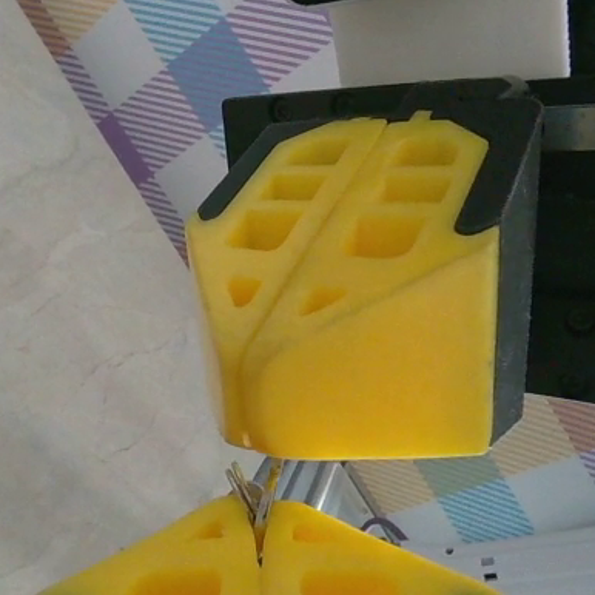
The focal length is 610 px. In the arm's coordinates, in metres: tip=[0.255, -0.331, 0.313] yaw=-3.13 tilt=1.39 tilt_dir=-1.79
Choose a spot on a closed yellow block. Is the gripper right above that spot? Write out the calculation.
Closed yellow block: pixel (367, 290)
Where the gripper would land: (261, 536)
Error right in the image: about -0.022 m (measured in the arm's xy plane; from this camera angle, the point appears right of the landing spot)
Error up in the image: about 0.013 m
Image right, in the arm's axes = (cos(yaw), sin(yaw)) = (cos(-3.13), sin(-3.13)) = (-1.000, -0.012)
Image up, in the arm's axes = (-sin(yaw), cos(yaw)) = (0.012, -1.000)
Move = error right * image right + error up * image up = -0.022 * (-1.000, -0.012) + 0.013 * (0.012, -1.000) = (0.022, -0.013) m
Goal = tip + move = (0.255, -0.331) + (0.022, -0.013) = (0.277, -0.344) m
Length of the move = sqrt(0.022^2 + (-0.013)^2) = 0.026 m
Lined up (within 0.02 m)? 0.026 >= 0.02, so no
